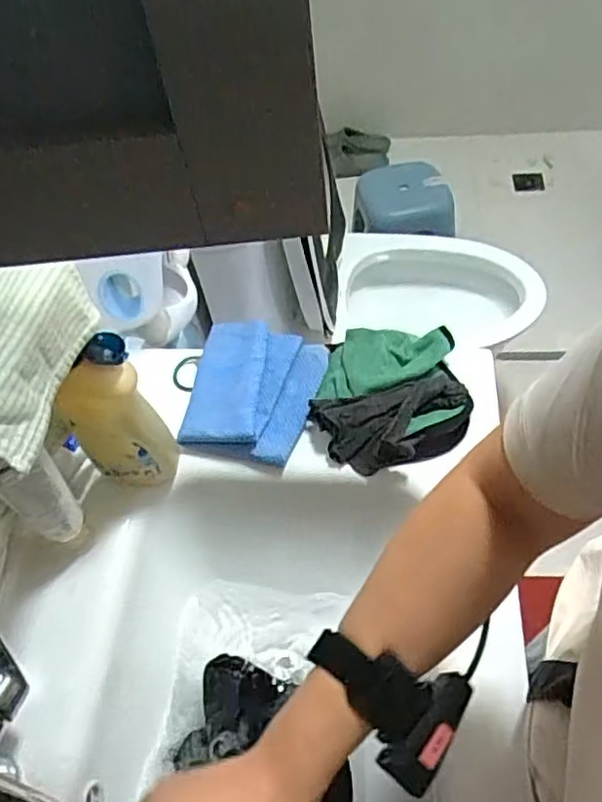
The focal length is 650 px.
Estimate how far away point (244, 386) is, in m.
0.693
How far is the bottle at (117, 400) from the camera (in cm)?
59.3
